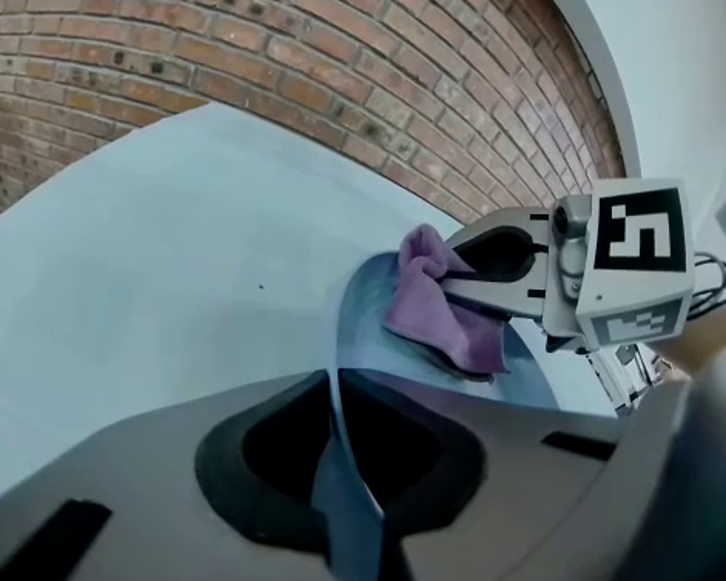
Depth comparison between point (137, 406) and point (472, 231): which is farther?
point (472, 231)

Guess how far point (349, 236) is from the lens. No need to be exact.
25 centimetres

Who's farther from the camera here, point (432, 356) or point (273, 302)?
point (432, 356)

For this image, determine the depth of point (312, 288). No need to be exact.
17 centimetres

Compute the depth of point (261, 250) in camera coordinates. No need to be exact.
16 centimetres

